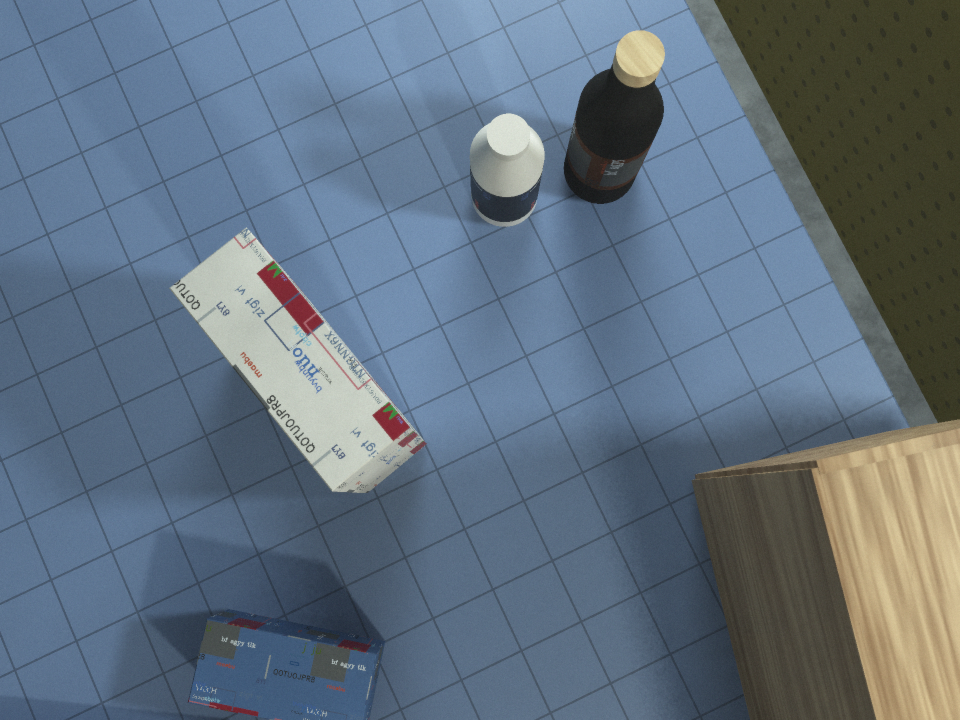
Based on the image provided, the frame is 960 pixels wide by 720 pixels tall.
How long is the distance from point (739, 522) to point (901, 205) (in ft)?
2.66

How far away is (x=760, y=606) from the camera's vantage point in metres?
0.71

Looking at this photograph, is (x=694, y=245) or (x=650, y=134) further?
(x=694, y=245)

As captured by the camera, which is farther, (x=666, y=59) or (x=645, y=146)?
(x=666, y=59)

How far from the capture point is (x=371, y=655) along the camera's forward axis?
2.522 feet

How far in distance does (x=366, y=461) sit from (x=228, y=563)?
0.820 ft

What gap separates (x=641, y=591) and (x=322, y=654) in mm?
253

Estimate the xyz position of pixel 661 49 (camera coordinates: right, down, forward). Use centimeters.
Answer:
(11.1, -19.1, 65.8)

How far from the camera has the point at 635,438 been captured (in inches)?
33.76

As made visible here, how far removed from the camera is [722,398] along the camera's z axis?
0.86m

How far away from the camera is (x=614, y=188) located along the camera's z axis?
84.1 centimetres

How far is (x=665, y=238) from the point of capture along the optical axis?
0.88 meters

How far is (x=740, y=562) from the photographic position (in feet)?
2.44

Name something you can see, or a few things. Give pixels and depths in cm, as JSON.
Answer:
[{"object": "bottle", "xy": [616, 121], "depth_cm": 72.1}]

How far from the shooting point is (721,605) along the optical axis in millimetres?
841

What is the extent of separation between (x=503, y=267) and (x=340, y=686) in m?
0.35

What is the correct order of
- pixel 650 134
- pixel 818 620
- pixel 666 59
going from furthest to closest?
pixel 666 59 > pixel 650 134 > pixel 818 620

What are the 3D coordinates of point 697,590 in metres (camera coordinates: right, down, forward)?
(0.171, 0.181, 0.842)
